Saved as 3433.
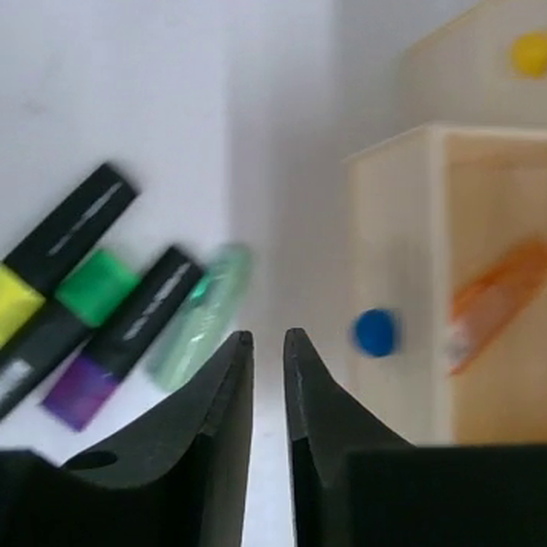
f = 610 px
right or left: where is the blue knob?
Right.
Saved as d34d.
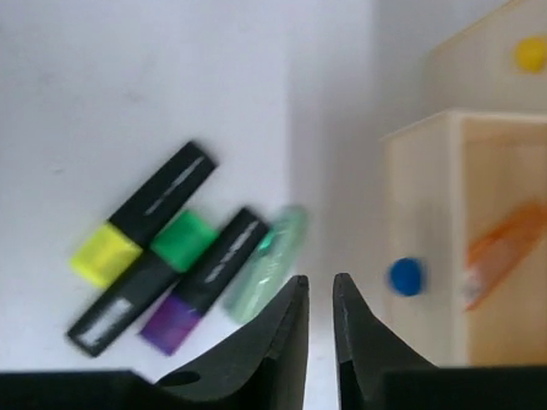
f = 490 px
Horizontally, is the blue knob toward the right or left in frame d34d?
Right.
